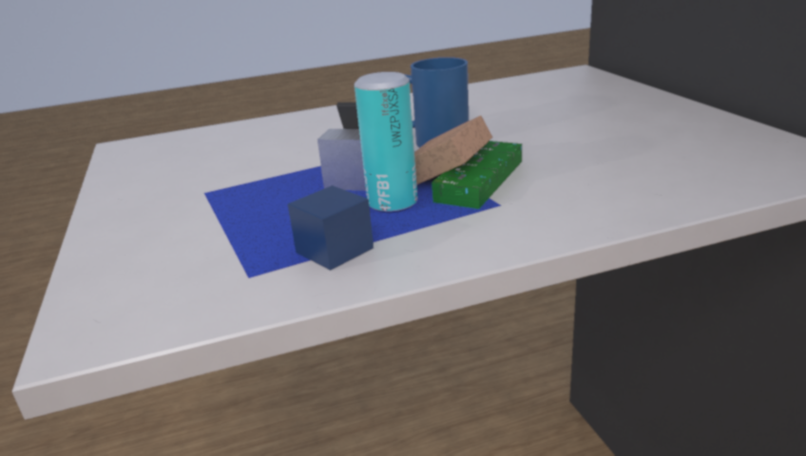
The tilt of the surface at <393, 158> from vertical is 0°.
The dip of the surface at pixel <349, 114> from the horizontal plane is 68°.
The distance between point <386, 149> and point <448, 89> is 19.2 cm.
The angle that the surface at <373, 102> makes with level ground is 90°.
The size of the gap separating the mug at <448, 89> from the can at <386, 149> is 13.4 cm.
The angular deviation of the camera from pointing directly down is 63°.
